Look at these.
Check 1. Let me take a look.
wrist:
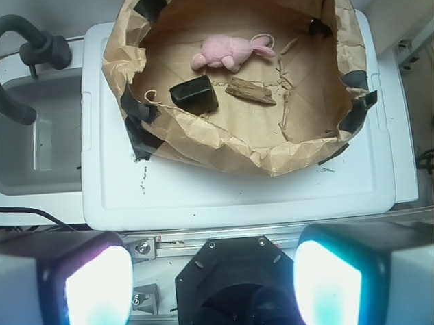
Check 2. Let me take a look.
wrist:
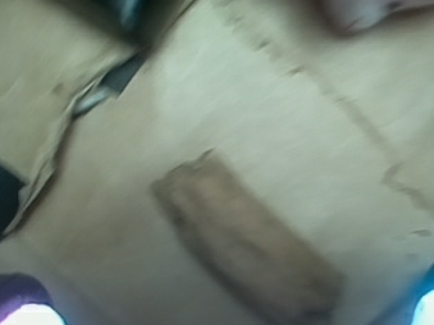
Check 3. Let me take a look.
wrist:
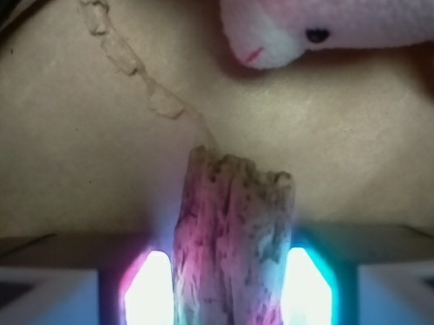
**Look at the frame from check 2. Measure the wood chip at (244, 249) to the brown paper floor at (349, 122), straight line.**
4.8 cm.

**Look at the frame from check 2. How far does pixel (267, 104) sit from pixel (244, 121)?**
0.8 cm.

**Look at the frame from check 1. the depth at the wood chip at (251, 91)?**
30.4 cm.

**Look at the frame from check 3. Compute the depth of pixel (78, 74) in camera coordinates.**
5.1 cm.

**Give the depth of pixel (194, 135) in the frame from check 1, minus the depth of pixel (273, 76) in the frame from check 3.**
13.5 cm.

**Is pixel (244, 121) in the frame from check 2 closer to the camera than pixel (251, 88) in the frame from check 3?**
No.

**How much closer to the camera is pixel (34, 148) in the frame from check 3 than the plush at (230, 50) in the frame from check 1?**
22.3 cm.

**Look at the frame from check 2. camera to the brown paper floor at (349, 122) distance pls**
13.3 cm.

